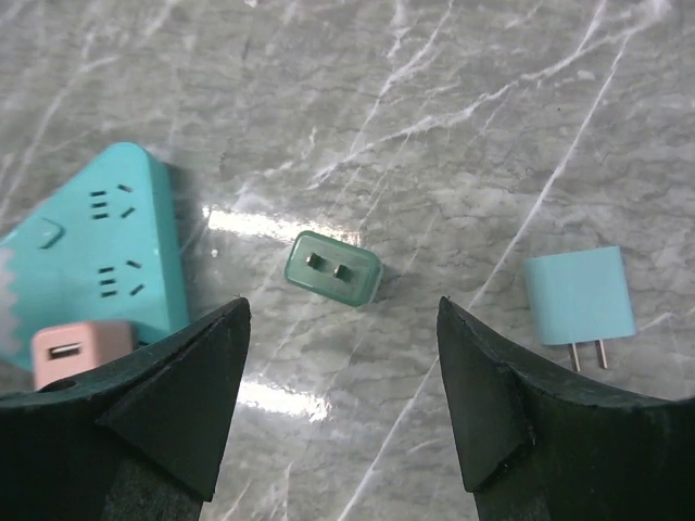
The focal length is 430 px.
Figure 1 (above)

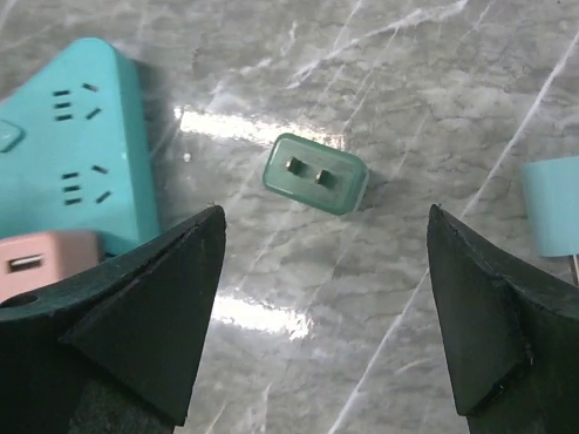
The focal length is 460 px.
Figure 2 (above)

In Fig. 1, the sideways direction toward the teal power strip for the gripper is left.
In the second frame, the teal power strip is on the left.
